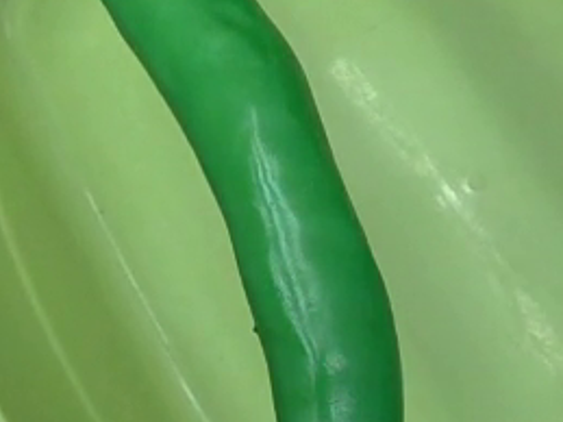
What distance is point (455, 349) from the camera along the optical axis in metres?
0.30

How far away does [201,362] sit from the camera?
0.30 m

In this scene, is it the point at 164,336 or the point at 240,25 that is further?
the point at 164,336

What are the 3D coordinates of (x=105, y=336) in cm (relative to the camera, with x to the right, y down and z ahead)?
(-5.3, 3.8, 29.3)

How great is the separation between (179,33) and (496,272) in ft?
0.61

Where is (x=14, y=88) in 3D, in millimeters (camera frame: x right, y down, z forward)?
(-84, -39, 307)

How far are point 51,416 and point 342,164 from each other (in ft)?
0.38

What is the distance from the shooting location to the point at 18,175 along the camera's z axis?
296 mm

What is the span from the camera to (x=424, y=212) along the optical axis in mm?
300

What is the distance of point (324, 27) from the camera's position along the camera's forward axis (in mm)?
304

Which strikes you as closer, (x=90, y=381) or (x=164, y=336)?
(x=90, y=381)

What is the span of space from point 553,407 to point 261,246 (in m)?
0.20

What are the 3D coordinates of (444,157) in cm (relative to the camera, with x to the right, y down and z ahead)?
(5.2, -1.7, 29.9)

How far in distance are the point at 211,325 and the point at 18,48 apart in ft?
0.35

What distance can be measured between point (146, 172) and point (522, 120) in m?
0.12

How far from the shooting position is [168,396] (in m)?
0.30

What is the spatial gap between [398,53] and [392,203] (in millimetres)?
48

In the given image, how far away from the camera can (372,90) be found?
302 mm

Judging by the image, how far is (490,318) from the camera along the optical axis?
29.7 centimetres

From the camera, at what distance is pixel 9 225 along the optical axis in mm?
283

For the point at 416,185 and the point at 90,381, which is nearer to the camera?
the point at 90,381

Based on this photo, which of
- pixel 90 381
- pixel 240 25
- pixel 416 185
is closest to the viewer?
pixel 240 25

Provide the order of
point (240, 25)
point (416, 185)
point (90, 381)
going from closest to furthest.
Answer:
1. point (240, 25)
2. point (90, 381)
3. point (416, 185)
